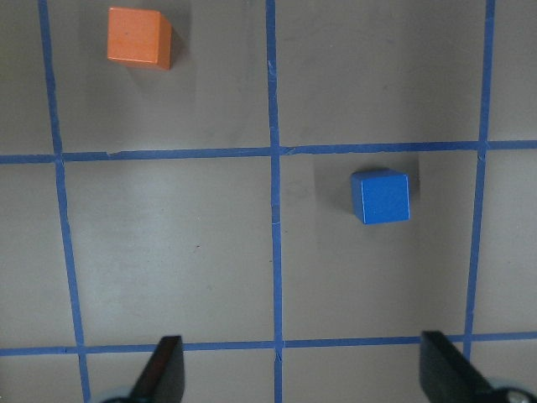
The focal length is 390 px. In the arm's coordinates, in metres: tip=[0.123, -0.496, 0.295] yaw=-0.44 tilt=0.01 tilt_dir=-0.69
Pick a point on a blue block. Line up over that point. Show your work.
Blue block: pixel (381, 201)
Where the gripper would land: (278, 222)
Error right in the image ~ 0.105 m
Error up in the image ~ 0.027 m
Image right, in the arm's axes = (cos(yaw), sin(yaw)) = (cos(-0.44), sin(-0.44)) = (0.905, -0.426)
Image up, in the arm's axes = (-sin(yaw), cos(yaw)) = (0.426, 0.905)
Move = error right * image right + error up * image up = 0.105 * (0.905, -0.426) + 0.027 * (0.426, 0.905) = (0.107, -0.020) m
Target = tip + move = (0.123, -0.496) + (0.107, -0.020) = (0.230, -0.516) m
Distance to move = sqrt(0.107**2 + (-0.020)**2) = 0.109 m
Lined up before the move (within 0.02 m)? 0.109 >= 0.02, so no
